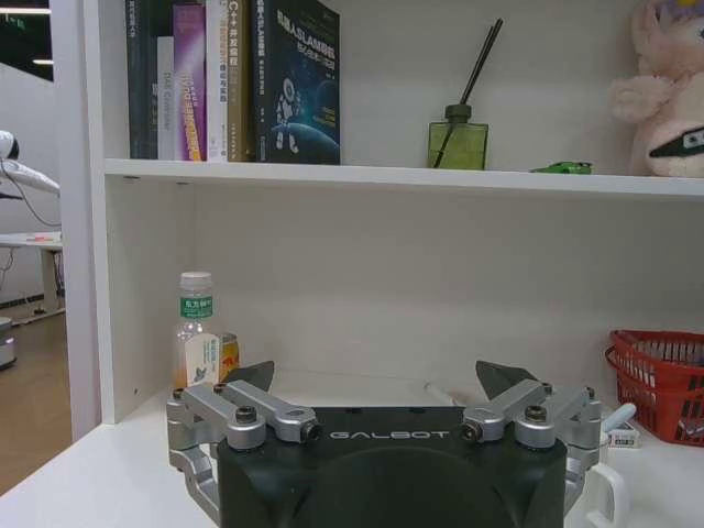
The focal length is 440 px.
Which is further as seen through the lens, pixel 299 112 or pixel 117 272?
pixel 299 112

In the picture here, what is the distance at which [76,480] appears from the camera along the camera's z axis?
0.459 metres

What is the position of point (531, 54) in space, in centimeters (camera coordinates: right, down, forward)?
(28.2, -34.3, 68.0)

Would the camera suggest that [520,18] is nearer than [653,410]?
No

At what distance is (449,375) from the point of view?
2.503ft

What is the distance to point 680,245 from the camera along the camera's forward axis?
698 mm

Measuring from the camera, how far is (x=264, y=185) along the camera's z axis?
26.77 inches

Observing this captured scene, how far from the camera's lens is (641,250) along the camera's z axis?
0.704 metres

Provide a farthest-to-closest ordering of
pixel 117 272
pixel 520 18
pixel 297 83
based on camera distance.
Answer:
pixel 520 18
pixel 297 83
pixel 117 272

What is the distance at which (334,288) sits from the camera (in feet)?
2.501

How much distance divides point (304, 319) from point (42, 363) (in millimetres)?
2793

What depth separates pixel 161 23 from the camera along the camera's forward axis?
0.574 m

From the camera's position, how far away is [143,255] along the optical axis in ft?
2.030

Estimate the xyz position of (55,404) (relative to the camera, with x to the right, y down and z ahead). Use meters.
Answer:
(-1.540, 0.689, 2.225)

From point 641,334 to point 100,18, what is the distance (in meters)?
0.897

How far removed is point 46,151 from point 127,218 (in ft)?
15.678

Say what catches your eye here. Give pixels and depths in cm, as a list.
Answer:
- red basket [660, 378]: 57.3 cm

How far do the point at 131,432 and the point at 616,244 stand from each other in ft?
2.544
